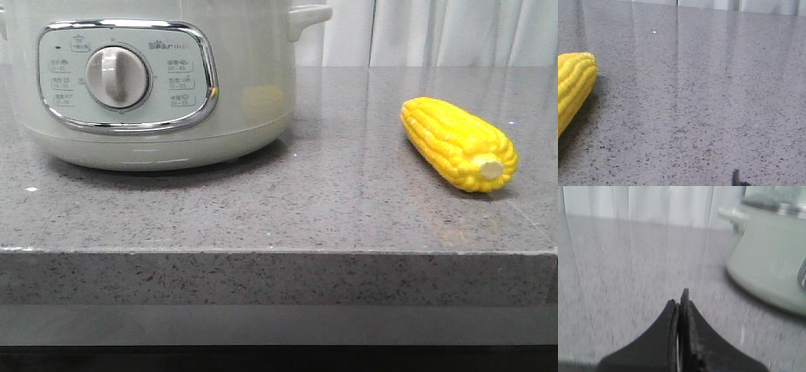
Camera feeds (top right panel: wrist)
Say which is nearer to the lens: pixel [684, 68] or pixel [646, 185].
pixel [646, 185]
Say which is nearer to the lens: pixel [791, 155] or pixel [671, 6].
pixel [791, 155]
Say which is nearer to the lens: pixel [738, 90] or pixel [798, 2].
pixel [738, 90]
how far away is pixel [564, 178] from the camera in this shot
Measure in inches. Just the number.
10.0
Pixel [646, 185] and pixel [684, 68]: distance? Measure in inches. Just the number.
8.7
